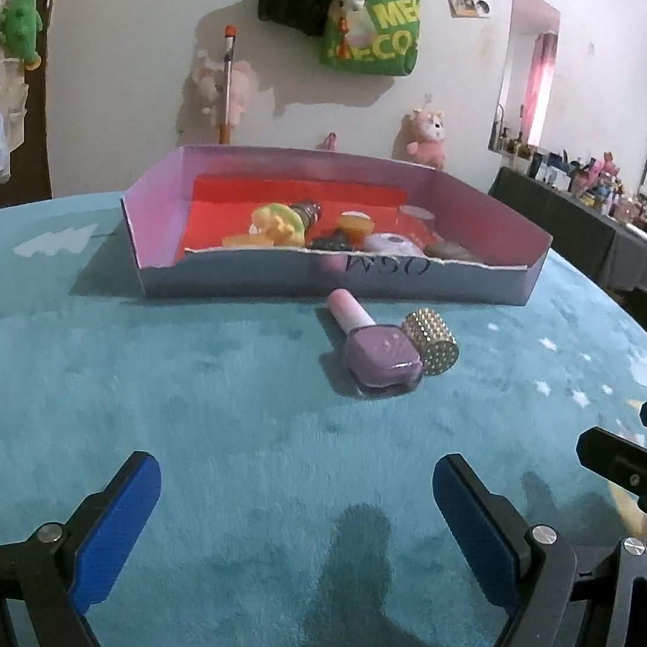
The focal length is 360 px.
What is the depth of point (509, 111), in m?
1.085
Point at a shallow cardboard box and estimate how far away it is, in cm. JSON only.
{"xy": [237, 273], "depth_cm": 21.1}
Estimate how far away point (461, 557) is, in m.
0.112
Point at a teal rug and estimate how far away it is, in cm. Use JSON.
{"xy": [61, 393], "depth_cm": 15.3}
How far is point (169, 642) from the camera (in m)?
0.082
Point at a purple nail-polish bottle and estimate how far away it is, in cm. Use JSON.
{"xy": [376, 348], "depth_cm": 17.5}
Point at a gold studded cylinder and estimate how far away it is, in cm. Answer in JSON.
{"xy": [430, 342], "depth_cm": 18.1}
